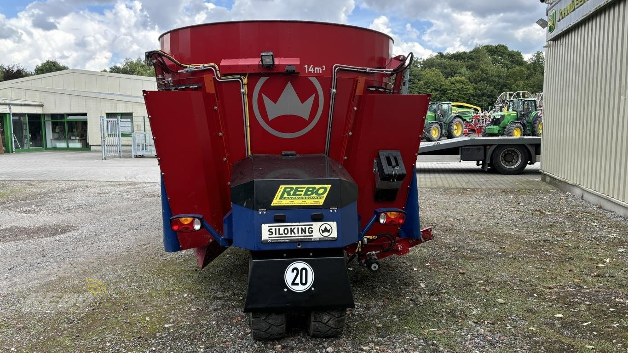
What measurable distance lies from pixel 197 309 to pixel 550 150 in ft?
34.8

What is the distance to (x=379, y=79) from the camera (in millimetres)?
4223

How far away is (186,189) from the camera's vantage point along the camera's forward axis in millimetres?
3770

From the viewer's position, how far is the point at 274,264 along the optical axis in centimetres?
317

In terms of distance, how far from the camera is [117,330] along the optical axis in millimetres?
3678

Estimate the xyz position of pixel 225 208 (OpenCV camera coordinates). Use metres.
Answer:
(-0.75, 0.27, 3.93)

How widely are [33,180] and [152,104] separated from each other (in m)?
12.3

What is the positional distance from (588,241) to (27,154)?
26991 mm

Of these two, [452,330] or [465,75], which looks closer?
[452,330]

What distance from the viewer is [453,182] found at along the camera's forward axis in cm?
1252

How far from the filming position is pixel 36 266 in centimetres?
552

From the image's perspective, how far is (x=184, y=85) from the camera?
13.2 ft

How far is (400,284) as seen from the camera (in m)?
4.68

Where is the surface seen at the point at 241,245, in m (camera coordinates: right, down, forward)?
(-0.51, 0.48, 3.22)

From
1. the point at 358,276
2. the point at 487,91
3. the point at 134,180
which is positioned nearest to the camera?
the point at 358,276

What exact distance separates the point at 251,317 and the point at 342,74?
2098mm

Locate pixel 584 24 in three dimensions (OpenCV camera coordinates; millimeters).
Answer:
(5635, -3162, 9633)

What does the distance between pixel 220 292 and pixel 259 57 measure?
7.45ft

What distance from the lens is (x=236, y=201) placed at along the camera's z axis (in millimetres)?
3289

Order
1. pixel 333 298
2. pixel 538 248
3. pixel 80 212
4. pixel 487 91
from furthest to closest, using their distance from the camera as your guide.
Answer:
pixel 487 91, pixel 80 212, pixel 538 248, pixel 333 298

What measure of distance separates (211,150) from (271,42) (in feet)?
3.32

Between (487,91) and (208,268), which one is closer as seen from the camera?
(208,268)

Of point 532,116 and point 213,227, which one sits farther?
point 532,116
